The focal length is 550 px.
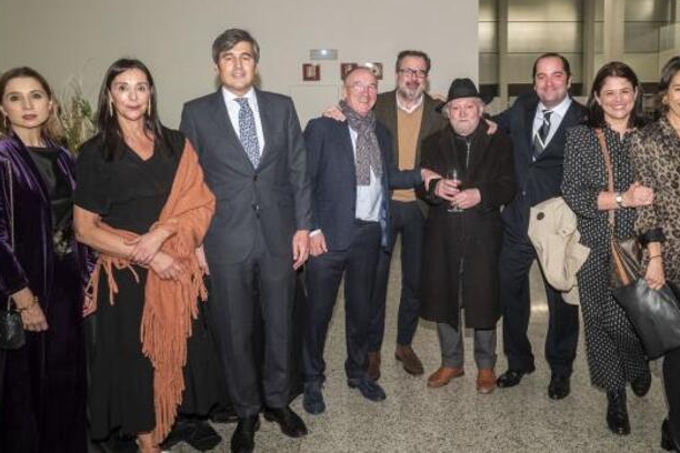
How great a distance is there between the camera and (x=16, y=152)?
2051mm

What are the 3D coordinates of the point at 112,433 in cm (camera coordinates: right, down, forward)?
(-96, 86, 262)

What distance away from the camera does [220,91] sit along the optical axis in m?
2.49

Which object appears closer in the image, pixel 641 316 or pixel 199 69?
pixel 641 316

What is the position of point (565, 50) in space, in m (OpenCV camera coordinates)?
(6.63, -5.19, 15.21)

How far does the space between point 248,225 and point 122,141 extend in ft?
2.08

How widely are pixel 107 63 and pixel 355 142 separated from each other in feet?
12.7

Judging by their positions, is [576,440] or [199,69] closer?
[576,440]

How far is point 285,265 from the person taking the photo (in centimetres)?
262

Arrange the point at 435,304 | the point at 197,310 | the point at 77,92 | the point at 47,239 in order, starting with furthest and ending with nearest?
the point at 77,92
the point at 435,304
the point at 197,310
the point at 47,239

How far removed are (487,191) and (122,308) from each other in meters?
1.74

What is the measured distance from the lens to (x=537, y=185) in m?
2.88

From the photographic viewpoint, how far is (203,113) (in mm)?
2474

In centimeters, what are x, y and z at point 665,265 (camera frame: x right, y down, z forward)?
(133, 15, 221)

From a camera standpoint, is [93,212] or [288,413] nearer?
[93,212]

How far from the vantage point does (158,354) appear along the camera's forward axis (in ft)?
7.96

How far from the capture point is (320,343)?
9.86 feet

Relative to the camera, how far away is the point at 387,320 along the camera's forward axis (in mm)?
4335

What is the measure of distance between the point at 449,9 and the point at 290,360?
3.91 m

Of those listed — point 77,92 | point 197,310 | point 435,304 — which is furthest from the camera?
point 77,92

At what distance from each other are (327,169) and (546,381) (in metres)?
1.71

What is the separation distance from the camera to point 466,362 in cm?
348

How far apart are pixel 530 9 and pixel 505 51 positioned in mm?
1453
